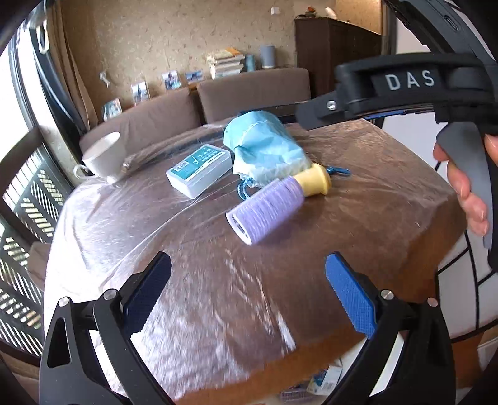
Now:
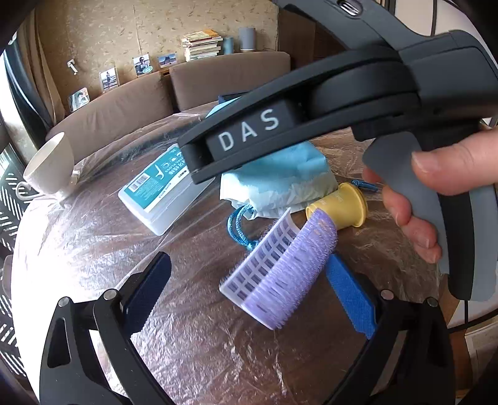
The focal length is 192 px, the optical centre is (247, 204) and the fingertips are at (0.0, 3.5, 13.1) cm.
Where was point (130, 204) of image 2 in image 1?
[174, 178]
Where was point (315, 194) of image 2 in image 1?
[294, 171]
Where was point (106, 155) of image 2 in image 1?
[152, 152]
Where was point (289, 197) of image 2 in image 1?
[275, 172]
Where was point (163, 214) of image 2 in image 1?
[196, 184]
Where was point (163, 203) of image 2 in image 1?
[197, 176]
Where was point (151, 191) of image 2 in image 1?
[189, 170]
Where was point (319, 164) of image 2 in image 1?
[296, 152]
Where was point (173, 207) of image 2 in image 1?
[204, 179]
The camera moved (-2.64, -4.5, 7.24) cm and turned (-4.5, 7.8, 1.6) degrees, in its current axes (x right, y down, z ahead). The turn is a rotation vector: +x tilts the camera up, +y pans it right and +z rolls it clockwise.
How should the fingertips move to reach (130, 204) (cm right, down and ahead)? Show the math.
In image 1: (174, 178)
Lens distortion: too large to triangulate
Depth ≈ 12.8 cm
Right of the camera ≈ -9.0 cm
Down from the camera ≈ 0.0 cm
From the fingertips = (right, down, depth) - fingertips = (-9.0, 0.0, 12.8) - (0.0, 3.5, 13.1) = (-9.0, -3.5, -0.3) cm
Between the fingers? no
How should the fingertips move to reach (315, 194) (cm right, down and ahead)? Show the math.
In image 1: (294, 171)
Lens distortion: small
Without the rotation = (294, 171) rotated by (4.5, -7.8, -1.6) degrees = (266, 155)
Shift in x = 266 - 315 = -49 px
Pixels from centre = 266 - 247 = 19 px
Depth = (focal length · move right - pixels from centre · move ahead) / shift = (192 · (-2.64) - 19 · 7.24) / (-49) = (-506.88 - 137.56) / (-49) = -644.44 / (-49) = 13.2 cm
Right of the camera ≈ 4.9 cm
Down from the camera ≈ -0.7 cm
From the fingertips = (right, down, depth) - fingertips = (4.9, -0.7, 13.2) - (0.0, 3.5, 13.1) = (4.9, -4.2, 0.1) cm
Between the fingers? no
